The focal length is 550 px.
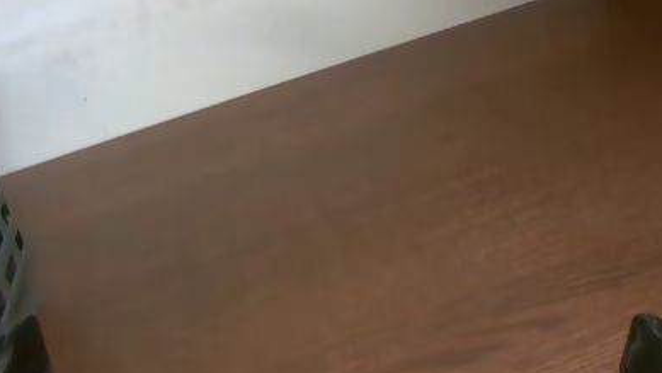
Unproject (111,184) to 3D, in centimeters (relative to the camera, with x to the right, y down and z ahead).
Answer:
(-20.5, -0.2, 52.0)

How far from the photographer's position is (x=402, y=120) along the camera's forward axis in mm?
500

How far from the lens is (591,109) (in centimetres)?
44.5

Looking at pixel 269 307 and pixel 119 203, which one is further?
pixel 119 203

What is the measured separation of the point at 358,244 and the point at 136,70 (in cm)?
34.0

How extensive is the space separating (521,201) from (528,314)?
0.097 metres

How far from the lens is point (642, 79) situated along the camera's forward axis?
46.7 cm

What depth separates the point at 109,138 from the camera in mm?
607

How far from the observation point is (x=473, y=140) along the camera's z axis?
1.471 feet

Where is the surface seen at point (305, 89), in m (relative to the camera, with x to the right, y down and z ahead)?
(-0.028, -0.107, 0.602)

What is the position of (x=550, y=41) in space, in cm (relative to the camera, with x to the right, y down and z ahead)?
(23.2, -15.2, 56.7)

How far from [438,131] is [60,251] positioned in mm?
325

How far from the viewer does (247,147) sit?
520 millimetres

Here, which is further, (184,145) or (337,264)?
(184,145)

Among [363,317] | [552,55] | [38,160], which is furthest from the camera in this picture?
[38,160]

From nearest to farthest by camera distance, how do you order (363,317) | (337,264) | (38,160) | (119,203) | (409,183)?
(363,317)
(337,264)
(409,183)
(119,203)
(38,160)

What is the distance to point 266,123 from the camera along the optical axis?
0.553 metres

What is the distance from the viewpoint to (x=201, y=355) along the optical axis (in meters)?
0.331

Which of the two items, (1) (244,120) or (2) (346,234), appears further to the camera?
(1) (244,120)

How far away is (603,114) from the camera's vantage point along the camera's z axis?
437mm

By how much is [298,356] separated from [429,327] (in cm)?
7.4

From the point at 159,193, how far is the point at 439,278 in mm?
269

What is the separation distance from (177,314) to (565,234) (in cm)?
25.0
